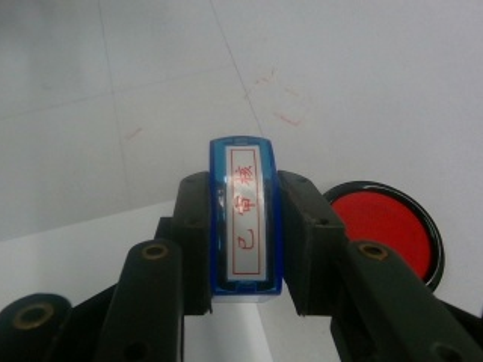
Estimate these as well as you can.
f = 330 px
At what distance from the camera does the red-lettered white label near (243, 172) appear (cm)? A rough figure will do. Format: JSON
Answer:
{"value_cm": 9}
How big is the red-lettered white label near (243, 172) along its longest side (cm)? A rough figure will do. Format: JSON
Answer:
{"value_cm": 4}
